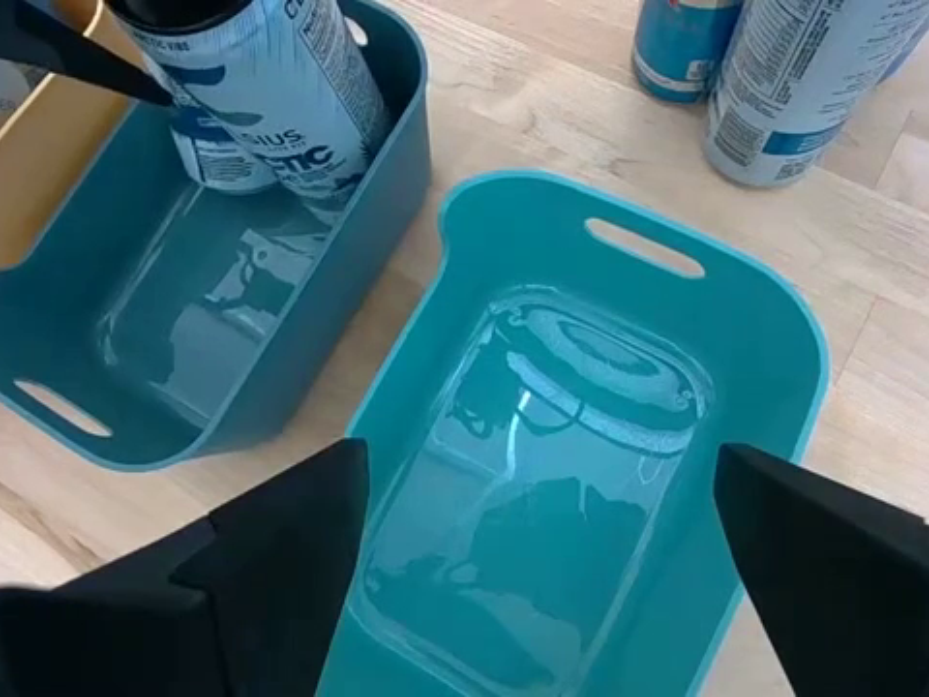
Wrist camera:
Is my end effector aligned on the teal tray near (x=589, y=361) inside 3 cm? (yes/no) no
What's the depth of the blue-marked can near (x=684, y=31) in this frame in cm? 26.4 cm
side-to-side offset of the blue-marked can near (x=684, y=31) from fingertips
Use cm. 7.3 cm to the right
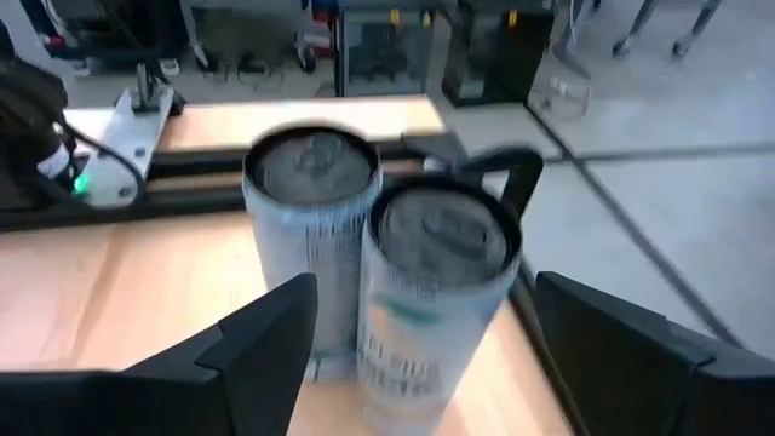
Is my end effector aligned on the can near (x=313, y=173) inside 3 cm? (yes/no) no
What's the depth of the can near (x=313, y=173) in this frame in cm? 15.7 cm
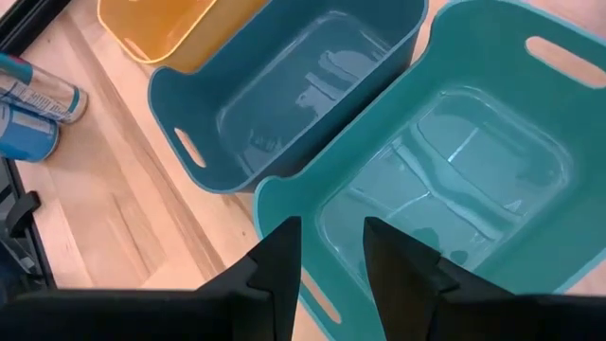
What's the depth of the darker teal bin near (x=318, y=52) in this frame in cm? 30.0 cm
